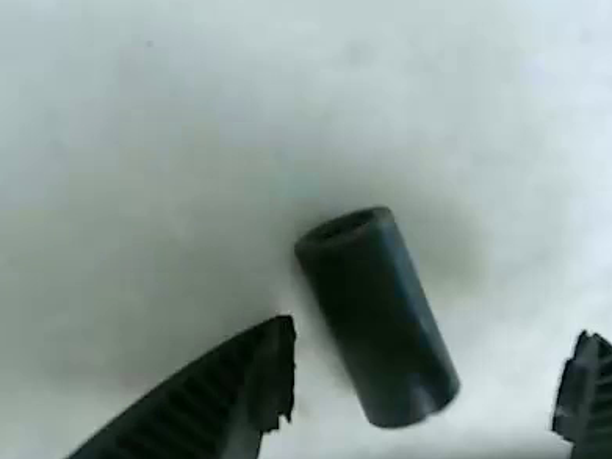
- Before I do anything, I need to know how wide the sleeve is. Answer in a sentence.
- Measured across, the sleeve comes to 1.8cm.
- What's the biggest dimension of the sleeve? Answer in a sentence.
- The physical length of the sleeve comes to roughly 3.7cm.
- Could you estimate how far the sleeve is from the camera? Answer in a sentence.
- As far as I can tell, the sleeve is 11.6cm from the camera.
